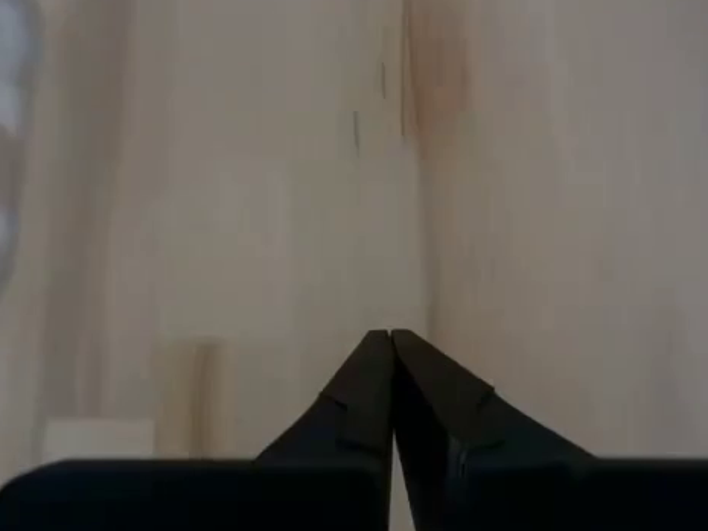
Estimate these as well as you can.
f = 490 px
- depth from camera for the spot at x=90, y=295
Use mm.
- Around 174 mm.
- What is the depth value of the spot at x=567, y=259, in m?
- That's 0.158 m.
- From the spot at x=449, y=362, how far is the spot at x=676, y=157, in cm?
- About 12.6 cm, straight-line.
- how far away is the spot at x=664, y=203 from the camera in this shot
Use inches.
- It's 6.2 in away.
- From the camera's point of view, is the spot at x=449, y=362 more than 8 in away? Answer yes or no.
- No
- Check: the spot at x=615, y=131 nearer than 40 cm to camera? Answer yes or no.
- Yes
